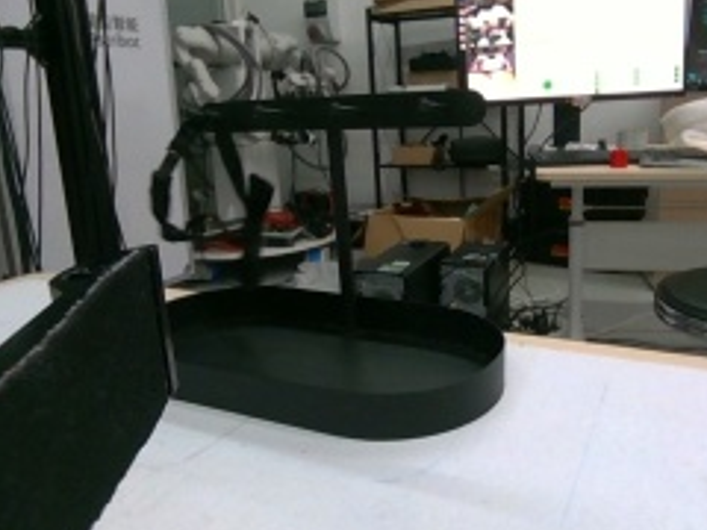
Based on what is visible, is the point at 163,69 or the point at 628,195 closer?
the point at 163,69

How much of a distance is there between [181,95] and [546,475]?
2.78 meters

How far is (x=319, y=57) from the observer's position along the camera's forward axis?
3.44m

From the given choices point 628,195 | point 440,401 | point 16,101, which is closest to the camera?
point 440,401

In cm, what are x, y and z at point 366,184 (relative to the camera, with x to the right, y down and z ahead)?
(7.9, -44.9, 353.3)

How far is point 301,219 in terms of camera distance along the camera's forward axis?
10.485 feet

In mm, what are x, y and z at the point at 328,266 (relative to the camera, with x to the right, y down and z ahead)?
(-111, 4, 3033)

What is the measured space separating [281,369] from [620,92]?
58.80 inches

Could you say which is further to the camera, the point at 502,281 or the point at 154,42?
the point at 154,42

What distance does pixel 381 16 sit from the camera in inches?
119.30

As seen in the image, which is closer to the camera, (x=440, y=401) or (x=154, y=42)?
(x=440, y=401)

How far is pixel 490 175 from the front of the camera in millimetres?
3163

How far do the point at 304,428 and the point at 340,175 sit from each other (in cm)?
19.6

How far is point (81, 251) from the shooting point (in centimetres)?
150.2

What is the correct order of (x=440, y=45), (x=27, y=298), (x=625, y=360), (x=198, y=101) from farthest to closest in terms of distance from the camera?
(x=440, y=45), (x=198, y=101), (x=27, y=298), (x=625, y=360)

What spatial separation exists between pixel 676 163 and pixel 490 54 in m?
0.60

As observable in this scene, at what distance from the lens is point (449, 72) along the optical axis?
122.36 inches

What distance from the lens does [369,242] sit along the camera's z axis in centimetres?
286.8

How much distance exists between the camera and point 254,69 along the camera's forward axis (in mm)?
2993

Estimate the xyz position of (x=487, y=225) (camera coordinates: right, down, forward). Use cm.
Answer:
(59.8, -17.8, 280.6)

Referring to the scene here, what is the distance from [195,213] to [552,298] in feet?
5.55

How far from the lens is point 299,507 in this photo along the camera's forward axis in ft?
1.05

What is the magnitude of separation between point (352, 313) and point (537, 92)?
1.39 m
